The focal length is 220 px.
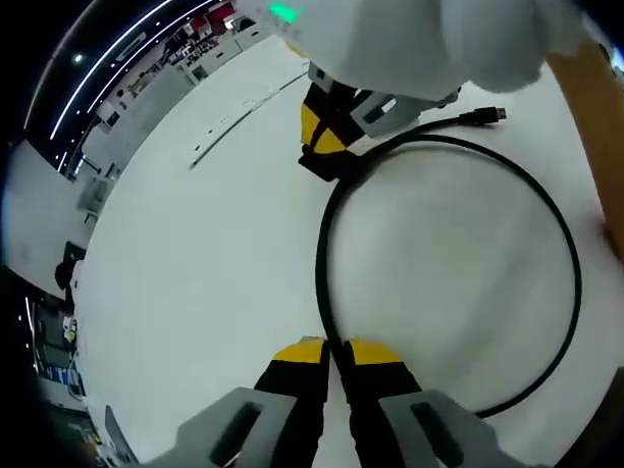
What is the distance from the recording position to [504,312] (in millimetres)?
87

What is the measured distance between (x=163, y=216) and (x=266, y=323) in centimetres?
23.4

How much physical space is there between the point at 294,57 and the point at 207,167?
0.308 metres

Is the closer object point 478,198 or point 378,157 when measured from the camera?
point 478,198

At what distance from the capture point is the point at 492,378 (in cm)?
7.3

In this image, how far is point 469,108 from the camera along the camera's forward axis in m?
0.150

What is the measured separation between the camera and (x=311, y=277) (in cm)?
14.5

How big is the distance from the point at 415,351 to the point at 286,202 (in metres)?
0.146

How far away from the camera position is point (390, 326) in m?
0.114

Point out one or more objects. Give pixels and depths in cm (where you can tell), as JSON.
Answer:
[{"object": "black charging cable", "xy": [577, 281]}, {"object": "white bench", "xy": [195, 292], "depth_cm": 18.1}]

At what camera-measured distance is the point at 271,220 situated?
17.6cm

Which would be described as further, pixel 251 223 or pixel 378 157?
pixel 251 223

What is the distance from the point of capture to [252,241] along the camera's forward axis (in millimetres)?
176

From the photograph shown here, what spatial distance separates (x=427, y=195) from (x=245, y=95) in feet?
1.159

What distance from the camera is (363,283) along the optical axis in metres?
0.131

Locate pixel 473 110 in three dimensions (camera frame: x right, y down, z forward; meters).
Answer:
(0.162, -0.130, 0.148)

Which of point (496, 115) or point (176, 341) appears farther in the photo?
point (176, 341)

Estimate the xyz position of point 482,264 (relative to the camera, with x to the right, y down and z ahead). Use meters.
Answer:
(0.107, 0.019, 0.104)
